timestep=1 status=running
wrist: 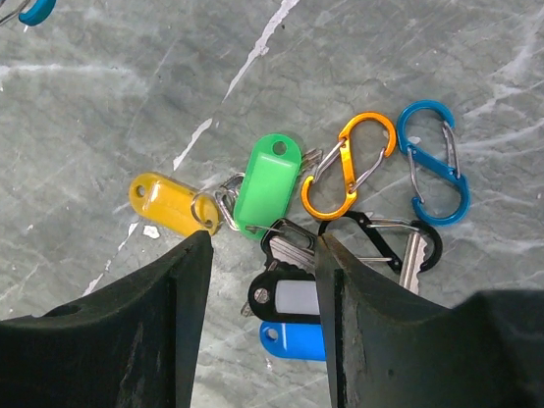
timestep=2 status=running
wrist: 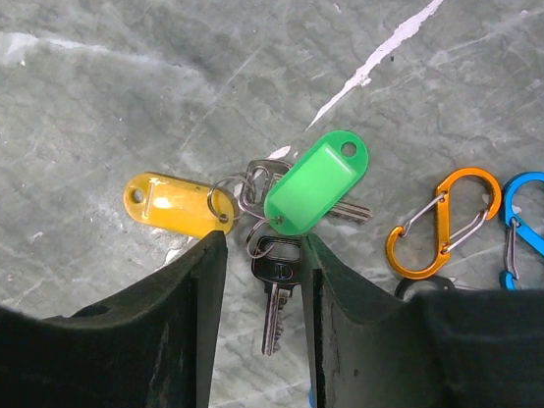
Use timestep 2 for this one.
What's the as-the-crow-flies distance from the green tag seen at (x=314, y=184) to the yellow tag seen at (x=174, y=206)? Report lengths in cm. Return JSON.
{"answer_cm": 5.9}
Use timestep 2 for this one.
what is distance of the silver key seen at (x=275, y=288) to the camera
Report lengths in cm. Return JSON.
{"answer_cm": 16.3}
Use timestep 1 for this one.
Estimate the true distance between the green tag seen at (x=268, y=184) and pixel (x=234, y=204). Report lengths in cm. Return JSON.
{"answer_cm": 2.1}
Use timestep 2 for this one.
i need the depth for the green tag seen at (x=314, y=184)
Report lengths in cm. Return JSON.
{"answer_cm": 15.2}
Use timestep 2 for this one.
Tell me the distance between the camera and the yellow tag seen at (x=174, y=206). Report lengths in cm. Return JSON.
{"answer_cm": 16.2}
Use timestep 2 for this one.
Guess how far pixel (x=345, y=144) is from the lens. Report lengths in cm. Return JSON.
{"answer_cm": 15.2}
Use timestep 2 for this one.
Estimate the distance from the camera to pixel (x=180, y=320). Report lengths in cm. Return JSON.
{"answer_cm": 8.5}
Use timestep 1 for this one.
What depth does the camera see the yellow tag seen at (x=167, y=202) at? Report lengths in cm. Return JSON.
{"answer_cm": 18.5}
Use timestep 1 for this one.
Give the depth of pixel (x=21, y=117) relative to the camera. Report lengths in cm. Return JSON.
{"answer_cm": 20.5}
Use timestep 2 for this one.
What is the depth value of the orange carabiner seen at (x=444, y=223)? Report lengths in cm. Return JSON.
{"answer_cm": 14.5}
